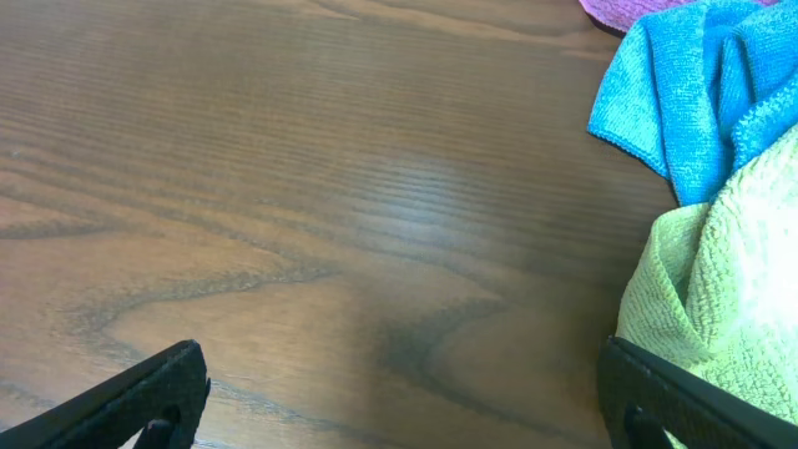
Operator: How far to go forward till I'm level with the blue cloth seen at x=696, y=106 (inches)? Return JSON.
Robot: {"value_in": 5.2}
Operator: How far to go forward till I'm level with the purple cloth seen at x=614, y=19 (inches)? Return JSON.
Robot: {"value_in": 8.9}
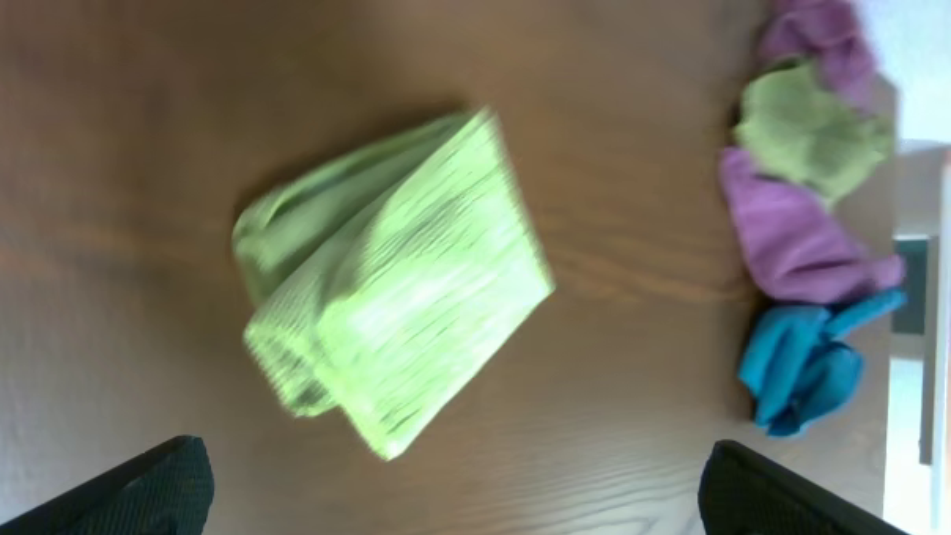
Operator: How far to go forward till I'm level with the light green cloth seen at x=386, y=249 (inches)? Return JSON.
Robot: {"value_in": 5.4}
